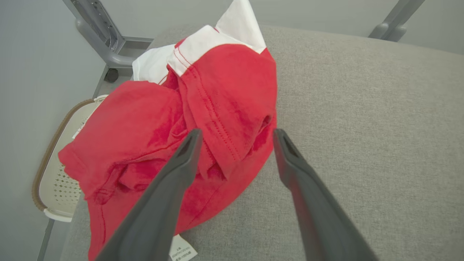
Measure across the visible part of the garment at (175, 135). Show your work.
Physical span ≈ 21.6 cm
Opposite edges: (82, 190), (276, 77)
Span in the image = √((276 − 82)² + (190 − 77)²) = 225 px
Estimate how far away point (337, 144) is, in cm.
21.9
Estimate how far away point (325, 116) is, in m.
0.236
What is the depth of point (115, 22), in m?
0.658
